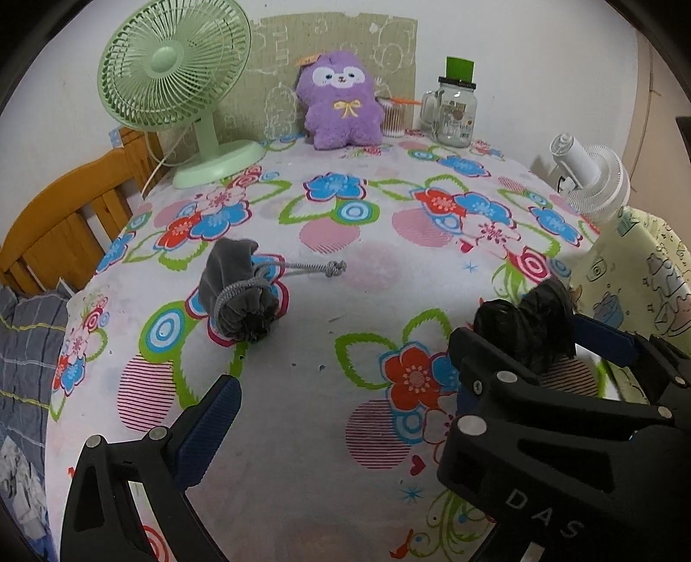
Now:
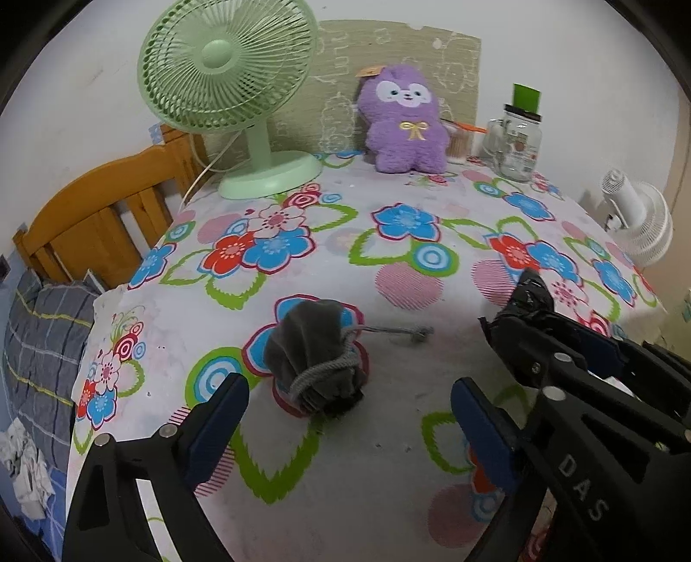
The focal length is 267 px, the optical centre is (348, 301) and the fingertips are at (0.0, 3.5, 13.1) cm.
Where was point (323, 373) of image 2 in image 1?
[234, 291]
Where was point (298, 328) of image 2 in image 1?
[217, 262]
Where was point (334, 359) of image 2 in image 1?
[243, 280]
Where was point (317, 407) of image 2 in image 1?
[233, 326]
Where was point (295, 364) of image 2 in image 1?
[216, 292]
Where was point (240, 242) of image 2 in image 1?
[189, 221]
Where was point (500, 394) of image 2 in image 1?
[418, 316]
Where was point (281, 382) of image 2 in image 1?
[210, 314]
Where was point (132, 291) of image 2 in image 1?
[99, 275]
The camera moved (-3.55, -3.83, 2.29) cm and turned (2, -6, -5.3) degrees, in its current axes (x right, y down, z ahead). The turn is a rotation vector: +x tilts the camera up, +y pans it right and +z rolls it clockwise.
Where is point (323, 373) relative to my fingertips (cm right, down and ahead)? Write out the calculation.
Match in image 1: (234, 291)
Lens distortion: small
Corrected for the turn = (234, 291) rotated by (-2, 6, 5.3) degrees = (267, 292)
Disparity in y = 292 - 373 = -81 px
Pixels from centre = 292 - 301 = -9 px
Depth = (focal length * move down - pixels from centre * move ahead) / disparity = (267 * (-3.83) - (-9) * 2.29) / (-81) = (-1022.61 - (-20.61)) / (-81) = -1002 / (-81) = 12.4 cm
Right of the camera = (x - centre x) * depth / focal length = (323 - 348) * 12.4 / 267 = -1.2 cm
Down from the camera = (y - centre y) * depth / focal length = (373 - 301) * 12.4 / 267 = 3.3 cm
From the fingertips = (right, down, depth) - fingertips = (-1.2, 3.3, 12.4) - (0.0, 3.5, 13.1) = (-1.2, -0.2, -0.7) cm
Between the fingers? yes
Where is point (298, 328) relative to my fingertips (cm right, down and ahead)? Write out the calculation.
Match in image 1: (217, 262)
Lens distortion: too large to triangulate
Depth by eye ~ 12.8 cm
Right of the camera = (x - centre x) * depth / focal length = (298 - 348) * 12.8 / 267 = -2.4 cm
Down from the camera = (y - centre y) * depth / focal length = (328 - 301) * 12.8 / 267 = 1.3 cm
From the fingertips = (right, down, depth) - fingertips = (-2.4, 1.3, 12.8) - (0.0, 3.5, 13.1) = (-2.4, -2.2, -0.3) cm
Between the fingers? no
